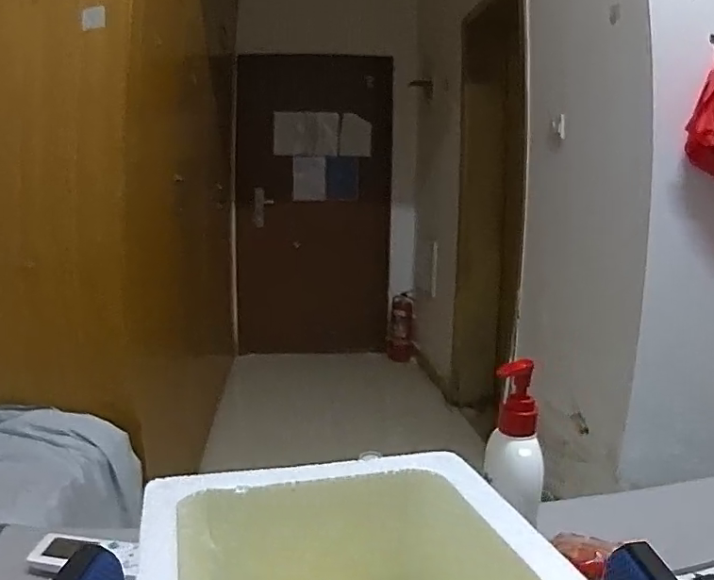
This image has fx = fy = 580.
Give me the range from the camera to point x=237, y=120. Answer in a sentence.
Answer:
Relative to the camera, point x=237, y=120 sits at a depth of 3.66 metres.
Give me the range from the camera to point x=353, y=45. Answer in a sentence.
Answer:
Relative to the camera, point x=353, y=45 sits at a depth of 3.67 metres.
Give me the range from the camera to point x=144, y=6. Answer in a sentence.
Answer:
Relative to the camera, point x=144, y=6 sits at a depth of 1.30 metres.
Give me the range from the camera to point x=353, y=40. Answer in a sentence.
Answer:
Relative to the camera, point x=353, y=40 sits at a depth of 3.66 metres.
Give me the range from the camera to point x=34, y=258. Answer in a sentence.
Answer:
Relative to the camera, point x=34, y=258 sits at a depth of 1.26 metres.
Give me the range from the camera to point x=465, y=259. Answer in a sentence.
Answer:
Relative to the camera, point x=465, y=259 sits at a depth of 2.85 metres.
